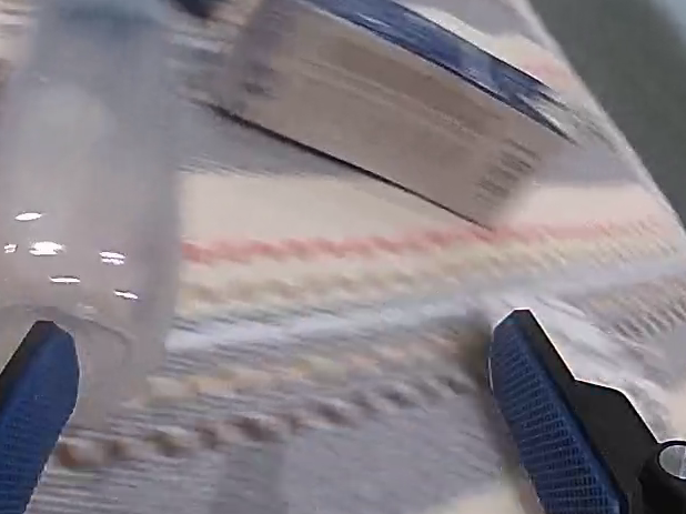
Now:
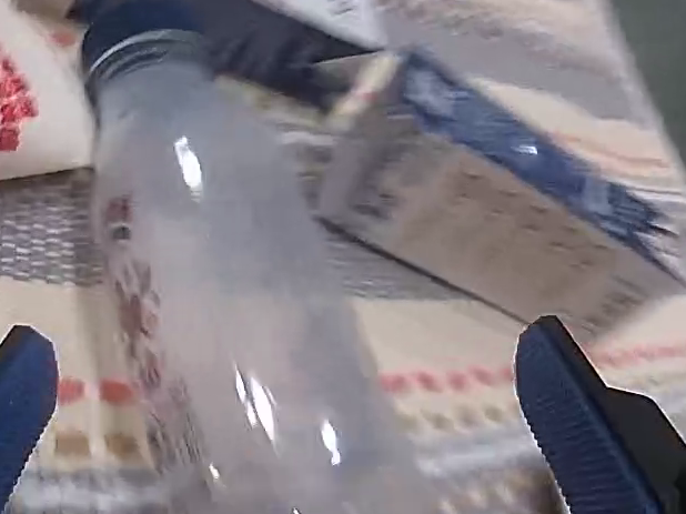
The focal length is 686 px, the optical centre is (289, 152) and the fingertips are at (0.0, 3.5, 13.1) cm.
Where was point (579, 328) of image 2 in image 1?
[477, 198]
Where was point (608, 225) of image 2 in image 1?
[490, 88]
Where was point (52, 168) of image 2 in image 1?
out of view
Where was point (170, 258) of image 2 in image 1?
[81, 148]
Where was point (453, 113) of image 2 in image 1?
out of view
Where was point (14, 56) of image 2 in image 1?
out of view
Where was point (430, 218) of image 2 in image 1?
[317, 95]
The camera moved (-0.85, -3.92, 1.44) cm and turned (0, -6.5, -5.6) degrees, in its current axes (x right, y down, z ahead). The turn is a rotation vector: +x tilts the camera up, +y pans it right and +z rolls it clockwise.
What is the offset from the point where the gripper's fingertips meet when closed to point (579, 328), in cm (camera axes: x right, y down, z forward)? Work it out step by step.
Same point in image 1: (477, 198)
Lens distortion: too large to triangulate
Depth ≈ 23.7 cm
Right of the camera ≈ 11.0 cm
Down from the camera ≈ 6.7 cm
Offset = (right, down, depth) − fingertips = (11.0, 6.7, 23.7) − (0.0, 3.5, 13.1) = (11.0, 3.2, 10.6) cm
Would closing now pinch that exact spot? no
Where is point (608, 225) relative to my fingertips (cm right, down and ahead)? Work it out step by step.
Same point in image 1: (490, 88)
Lens distortion: too large to triangulate
Depth ≈ 21.2 cm
Right of the camera ≈ 10.7 cm
Down from the camera ≈ 2.5 cm
Offset = (right, down, depth) − fingertips = (10.7, 2.5, 21.2) − (0.0, 3.5, 13.1) = (10.7, -1.0, 8.1) cm
Would closing now pinch that exact spot? no
